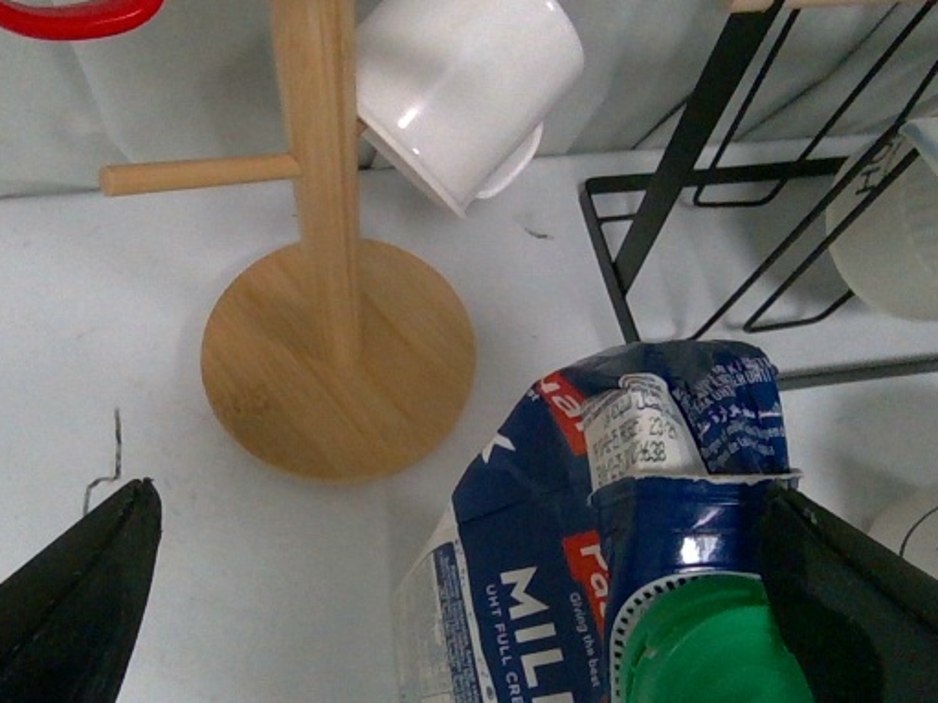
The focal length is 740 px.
If the gripper moves 20 centimeters in the direction it points, is it still short of the cup located at column 465, row 66, or not? (yes/no)
=> no
Would you say the green cap is less than 11 centimeters from the gripper's fingertips? (yes/no)
=> yes
Check: the cup located at column 465, row 66 lies to the left of the end effector? (yes/no)
=> no
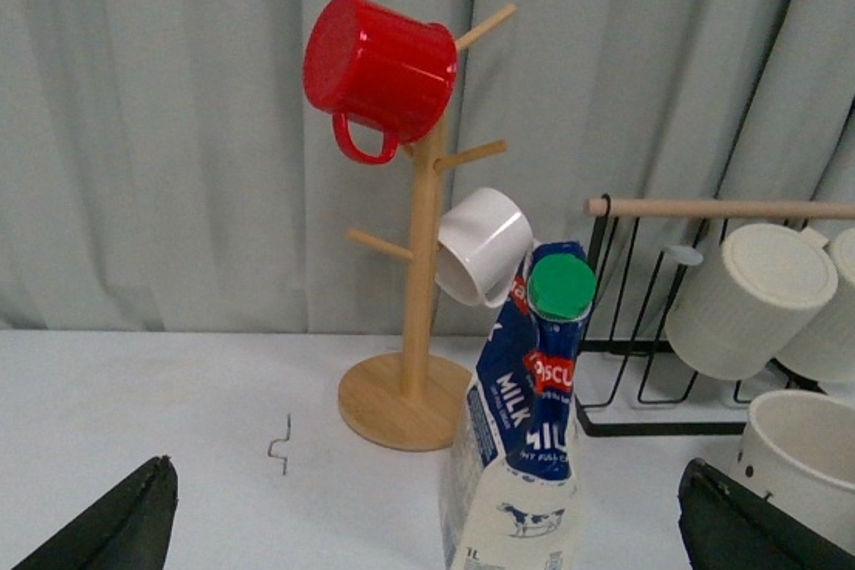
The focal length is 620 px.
If the gripper moves 50 centimeters in the direction it points, is it still short of the cup located at column 379, row 68, or not? (yes/no)
=> no
Would you say the green cap is less than 38 centimeters from the gripper's fingertips? (yes/no)
=> yes
Check: the small white mug located at column 787, row 424 lies to the left of the end effector? (yes/no)
=> no
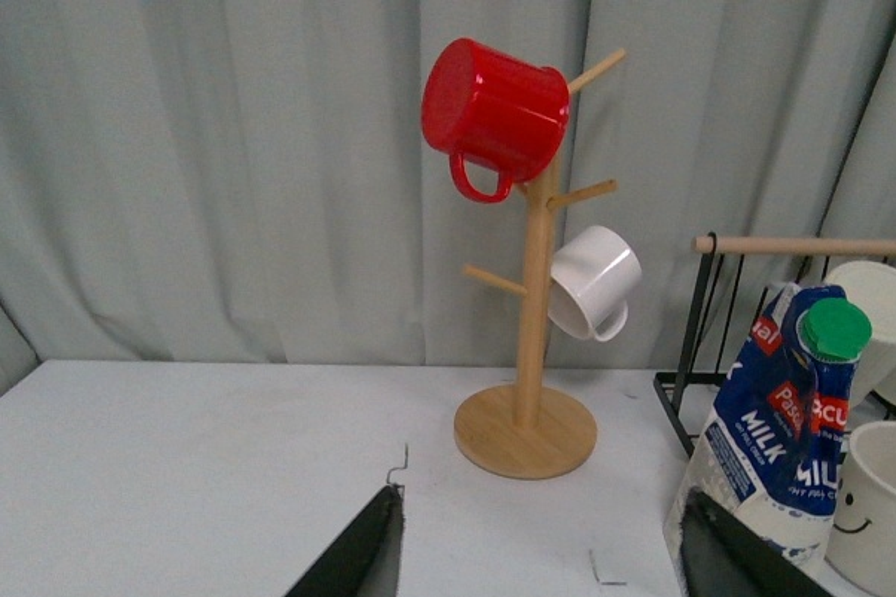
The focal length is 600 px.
If the gripper moves 40 centimeters in the direction it points, is it still short of the small white mug located at column 890, row 536, or not? (yes/no)
=> no
Would you say the cup located at column 494, row 110 is less than 10 centimeters from the gripper's fingertips? (yes/no)
=> no
Check: the small white mug located at column 890, row 536 lies to the left of the end effector? (yes/no)
=> no
